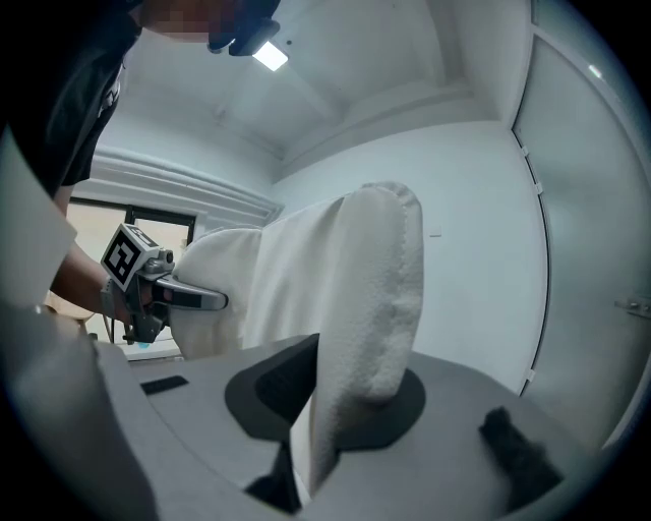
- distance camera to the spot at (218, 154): 171.1 cm
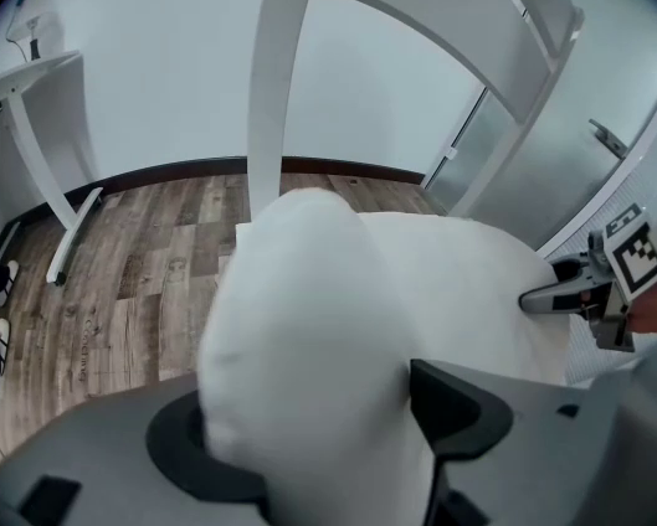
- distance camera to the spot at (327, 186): 107.3 cm
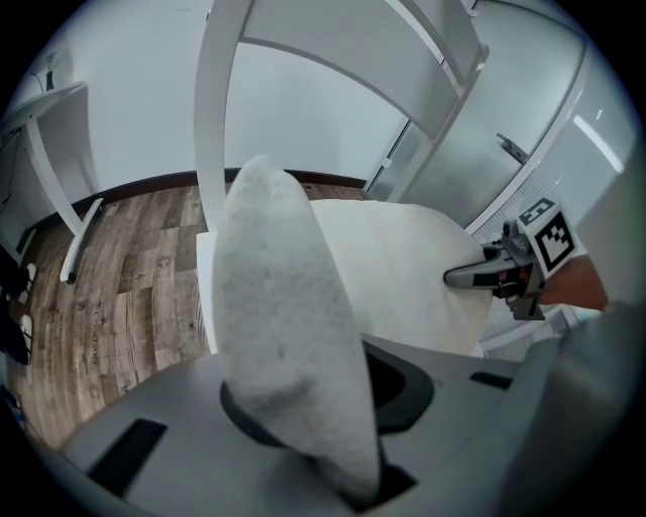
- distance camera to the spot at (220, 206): 15.1 cm
